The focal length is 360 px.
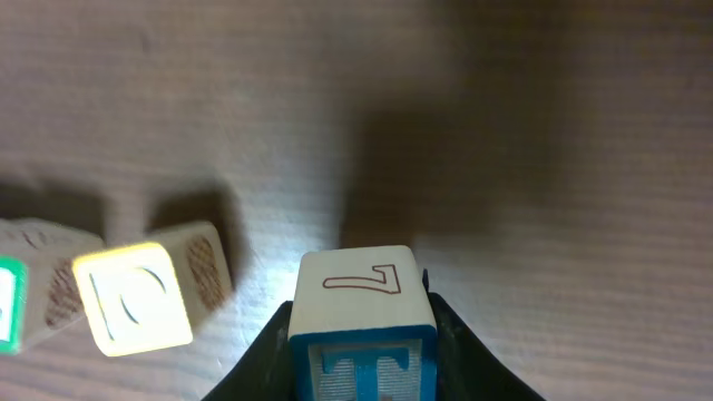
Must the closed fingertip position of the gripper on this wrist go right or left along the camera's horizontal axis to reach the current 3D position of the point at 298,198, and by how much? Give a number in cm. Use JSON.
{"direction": "left", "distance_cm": 1.9}

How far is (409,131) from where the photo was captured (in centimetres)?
11.9

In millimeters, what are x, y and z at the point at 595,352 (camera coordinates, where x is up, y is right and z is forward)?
(-53, 83, 122)

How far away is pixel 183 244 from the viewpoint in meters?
0.108

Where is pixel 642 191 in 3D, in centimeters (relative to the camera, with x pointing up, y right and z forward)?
(0.2, 9.3, 11.5)

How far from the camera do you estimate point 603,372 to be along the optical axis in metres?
0.123

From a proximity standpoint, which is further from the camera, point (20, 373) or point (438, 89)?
point (20, 373)

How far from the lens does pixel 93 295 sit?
0.336 feet

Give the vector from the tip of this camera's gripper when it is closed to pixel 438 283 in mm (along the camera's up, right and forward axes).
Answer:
(6, 30, 29)

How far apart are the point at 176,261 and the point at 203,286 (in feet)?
0.048

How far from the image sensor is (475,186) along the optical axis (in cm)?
11.9

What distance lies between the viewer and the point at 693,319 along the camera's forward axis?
0.387ft

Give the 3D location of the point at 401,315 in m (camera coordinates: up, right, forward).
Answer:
(-0.025, 0.011, 0.078)

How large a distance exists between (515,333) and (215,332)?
107 mm

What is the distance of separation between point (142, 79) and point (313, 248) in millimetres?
84

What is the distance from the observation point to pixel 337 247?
4.95 inches

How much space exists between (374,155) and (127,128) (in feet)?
0.289

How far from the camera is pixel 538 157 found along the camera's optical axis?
0.381ft

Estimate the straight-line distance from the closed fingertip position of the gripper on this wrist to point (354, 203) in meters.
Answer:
0.044

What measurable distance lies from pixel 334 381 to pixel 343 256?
33 millimetres

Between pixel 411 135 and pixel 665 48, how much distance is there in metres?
0.081

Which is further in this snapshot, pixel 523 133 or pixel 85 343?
pixel 85 343

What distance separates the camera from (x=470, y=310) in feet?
0.408

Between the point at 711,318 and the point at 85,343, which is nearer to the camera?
the point at 711,318

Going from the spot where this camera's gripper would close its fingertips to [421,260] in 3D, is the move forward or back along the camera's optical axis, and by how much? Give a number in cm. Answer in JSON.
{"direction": "forward", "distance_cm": 2.9}
